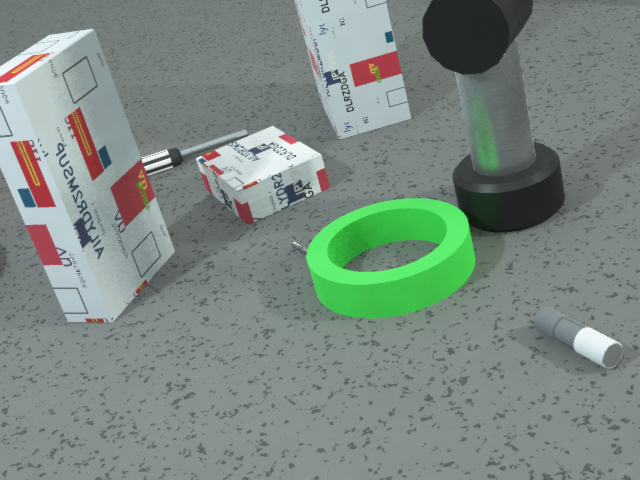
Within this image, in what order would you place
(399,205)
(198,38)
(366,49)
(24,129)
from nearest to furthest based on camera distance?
(24,129) < (399,205) < (366,49) < (198,38)

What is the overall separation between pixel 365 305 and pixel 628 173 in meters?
0.212

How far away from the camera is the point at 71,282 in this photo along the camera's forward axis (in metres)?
0.652

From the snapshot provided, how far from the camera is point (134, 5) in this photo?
1466 mm

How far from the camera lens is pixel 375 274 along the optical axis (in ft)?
1.913

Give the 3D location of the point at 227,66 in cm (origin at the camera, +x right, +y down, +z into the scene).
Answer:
(-10.1, -19.0, 109.2)

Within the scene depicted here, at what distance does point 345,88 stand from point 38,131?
29.4cm

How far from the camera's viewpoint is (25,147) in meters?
0.603

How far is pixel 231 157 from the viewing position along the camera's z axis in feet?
2.555

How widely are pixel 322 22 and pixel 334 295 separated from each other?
11.08 inches

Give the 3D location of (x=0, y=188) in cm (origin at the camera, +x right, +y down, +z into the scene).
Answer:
(-29.9, -4.8, 93.3)

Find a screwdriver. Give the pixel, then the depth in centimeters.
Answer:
(177,155), 86.3 centimeters

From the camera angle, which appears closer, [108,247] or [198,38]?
[108,247]

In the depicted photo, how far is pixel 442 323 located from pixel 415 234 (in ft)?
0.336

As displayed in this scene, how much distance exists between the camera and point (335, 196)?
74.3 cm

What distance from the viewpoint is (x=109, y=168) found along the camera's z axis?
65.9 cm

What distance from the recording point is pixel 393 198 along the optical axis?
71.7 cm

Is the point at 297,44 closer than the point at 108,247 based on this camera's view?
No
